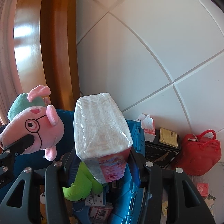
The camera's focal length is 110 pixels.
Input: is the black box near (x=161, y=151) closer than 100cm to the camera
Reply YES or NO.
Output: YES
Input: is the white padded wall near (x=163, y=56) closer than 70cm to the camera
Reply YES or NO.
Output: YES
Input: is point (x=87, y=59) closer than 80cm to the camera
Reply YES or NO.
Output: YES
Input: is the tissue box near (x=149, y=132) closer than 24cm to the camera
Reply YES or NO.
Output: NO
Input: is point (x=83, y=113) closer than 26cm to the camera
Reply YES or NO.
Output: YES
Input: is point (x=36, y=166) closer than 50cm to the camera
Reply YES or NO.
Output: YES
